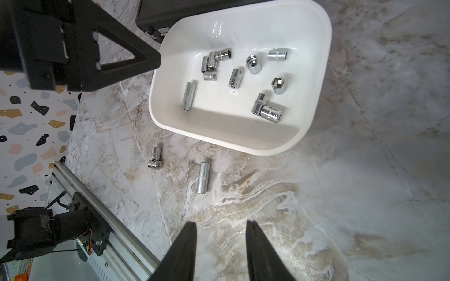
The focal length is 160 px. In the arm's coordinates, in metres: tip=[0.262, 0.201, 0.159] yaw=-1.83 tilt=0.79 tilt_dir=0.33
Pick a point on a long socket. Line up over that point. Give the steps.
Long socket: pixel (203, 177)
Going straight down, the gripper lands at: (273, 194)
Error right in the picture ≈ -0.108 m
Error up in the picture ≈ 0.019 m
Picture right, in the arm's axes = (cos(yaw), sin(yaw)) = (cos(-1.83), sin(-1.83)) = (-0.256, -0.967)
Picture up, in the arm's axes = (-sin(yaw), cos(yaw)) = (0.967, -0.256)
Move = error right × picture right + error up × picture up = -0.108 × (-0.256, -0.967) + 0.019 × (0.967, -0.256) = (0.046, 0.100) m
New position = tip + move = (0.262, 0.201) + (0.046, 0.100) = (0.308, 0.301) m
Distance to move = √(0.046² + 0.100²) = 0.110 m
Lined up before moving (within 0.02 m)? 0.110 ≥ 0.02, so no
